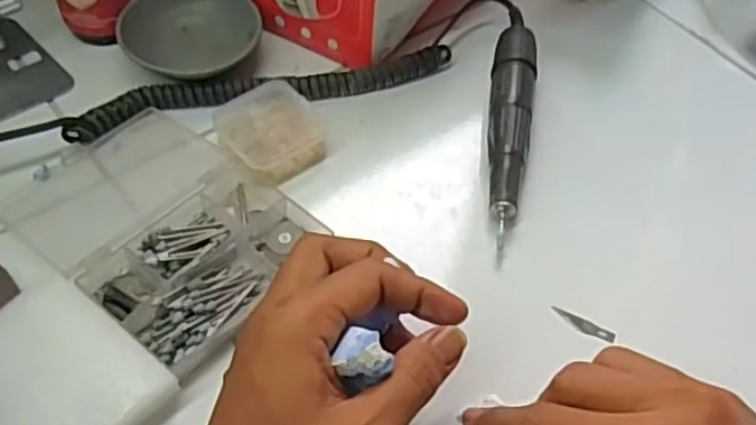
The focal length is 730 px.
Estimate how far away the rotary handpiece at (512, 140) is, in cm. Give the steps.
Edge pixels: (521, 20), (496, 261)
Real size ≈ 15.2 cm
Apparent size = sqrt((521 - 496)^2 + (261 - 20)^2) = 242 px
Depth = focal length * real size / apparent size = 730 * 15.2 / 242 = 45.9 cm
